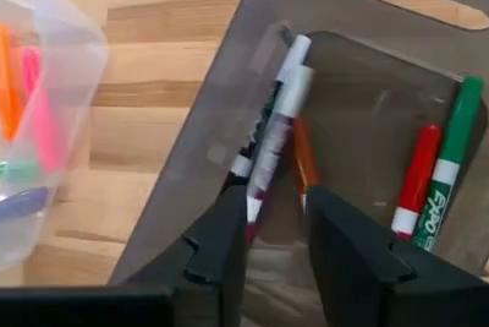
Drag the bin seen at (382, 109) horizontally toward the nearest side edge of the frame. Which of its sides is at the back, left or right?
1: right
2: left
2
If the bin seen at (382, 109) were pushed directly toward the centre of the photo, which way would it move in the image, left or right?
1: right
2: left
2
